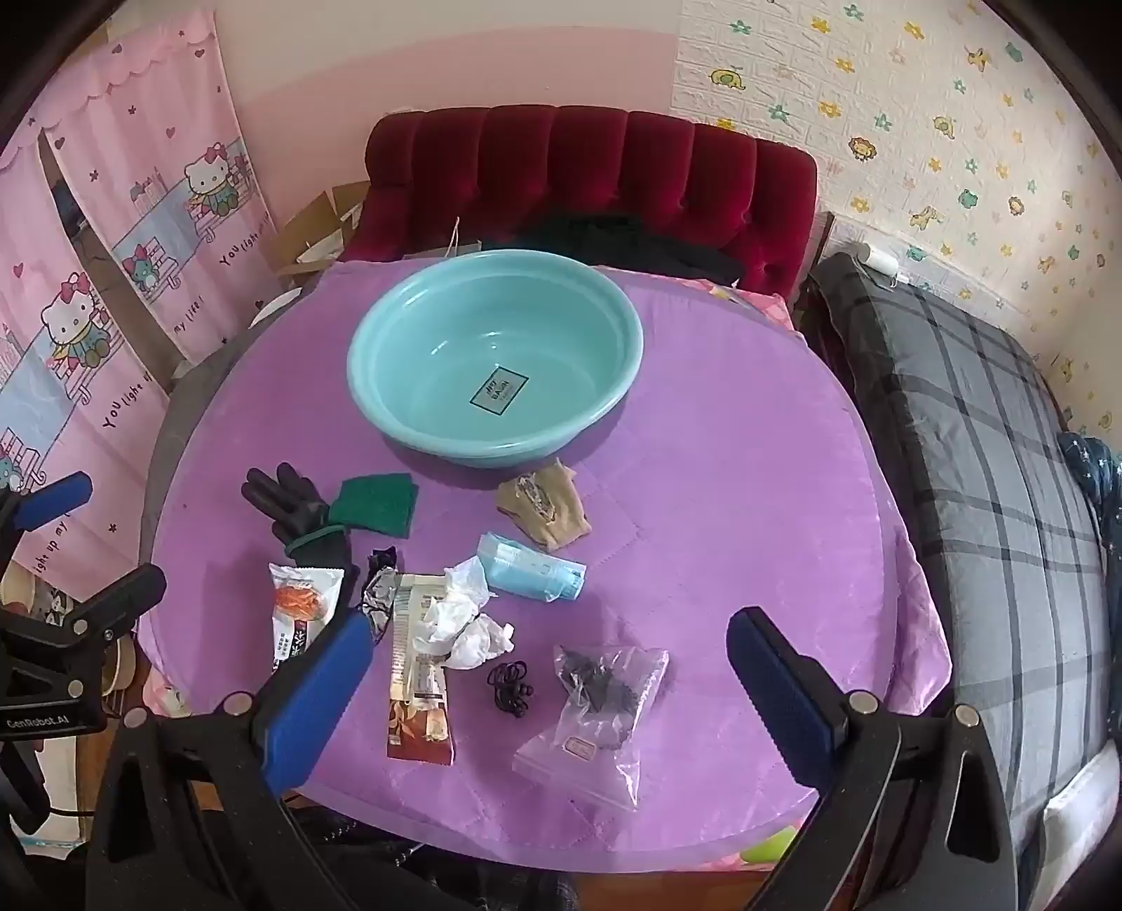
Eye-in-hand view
Query: To check whether a tray fits between them, you run a ruler from the black glove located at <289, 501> toward the blue tissue pack. Which way in the picture does it point, left or right?
Result: right
Query: Scanning the photo from right to left, which object comes up first: the black glove or the tan sock located at <543, 501>?
Result: the tan sock
